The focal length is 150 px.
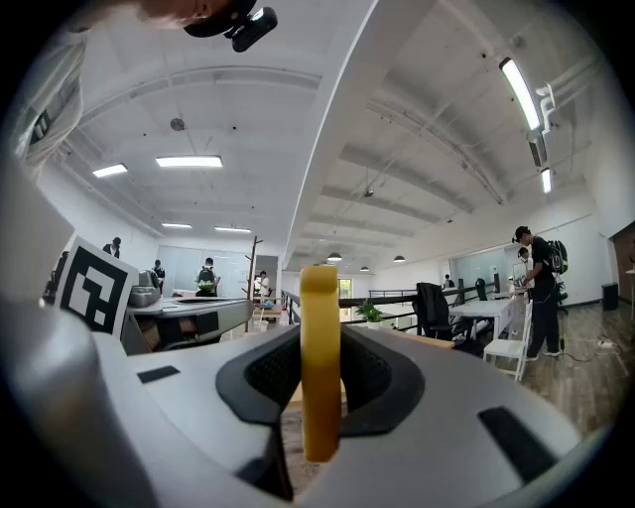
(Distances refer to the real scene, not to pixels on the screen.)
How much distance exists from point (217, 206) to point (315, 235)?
3.877 m

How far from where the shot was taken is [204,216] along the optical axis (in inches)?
193.97

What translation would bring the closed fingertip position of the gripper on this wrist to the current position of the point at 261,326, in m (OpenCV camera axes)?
(-0.386, 0.436, 0.792)

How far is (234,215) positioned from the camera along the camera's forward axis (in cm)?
502.2

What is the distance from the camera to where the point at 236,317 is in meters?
0.139

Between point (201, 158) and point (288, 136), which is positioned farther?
point (288, 136)

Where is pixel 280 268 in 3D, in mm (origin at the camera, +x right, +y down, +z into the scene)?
(-1606, 599, 5811)

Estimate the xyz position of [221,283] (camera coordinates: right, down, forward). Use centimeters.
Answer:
(-367.2, 111.2, 492.2)

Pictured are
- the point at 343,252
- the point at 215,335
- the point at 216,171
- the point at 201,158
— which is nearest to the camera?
the point at 215,335

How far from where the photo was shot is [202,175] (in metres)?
2.929

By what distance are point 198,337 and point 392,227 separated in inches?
267.80

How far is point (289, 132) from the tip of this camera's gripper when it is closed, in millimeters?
3040

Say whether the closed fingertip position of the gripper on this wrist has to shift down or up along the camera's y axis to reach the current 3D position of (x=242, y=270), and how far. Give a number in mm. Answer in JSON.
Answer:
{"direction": "down", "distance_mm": 595}

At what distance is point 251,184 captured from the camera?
3499 millimetres

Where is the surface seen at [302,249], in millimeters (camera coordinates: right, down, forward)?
(-875, -178, 6983)

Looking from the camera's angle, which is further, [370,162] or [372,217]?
[372,217]

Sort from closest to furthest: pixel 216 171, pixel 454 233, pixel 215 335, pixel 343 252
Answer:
1. pixel 215 335
2. pixel 216 171
3. pixel 454 233
4. pixel 343 252

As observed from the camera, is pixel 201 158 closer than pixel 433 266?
Yes

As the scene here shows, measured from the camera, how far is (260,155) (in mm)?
2637

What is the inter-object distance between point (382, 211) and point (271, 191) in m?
3.601

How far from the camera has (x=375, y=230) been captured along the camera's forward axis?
230.22 inches

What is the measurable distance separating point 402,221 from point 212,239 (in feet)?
24.189

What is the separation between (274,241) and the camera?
579.2 cm

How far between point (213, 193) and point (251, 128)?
2.634m

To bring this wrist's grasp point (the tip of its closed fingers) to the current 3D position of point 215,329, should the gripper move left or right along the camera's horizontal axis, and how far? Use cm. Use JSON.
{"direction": "left", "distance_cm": 9.1}

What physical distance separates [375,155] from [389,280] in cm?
538.2

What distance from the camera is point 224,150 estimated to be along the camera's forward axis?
7.793ft
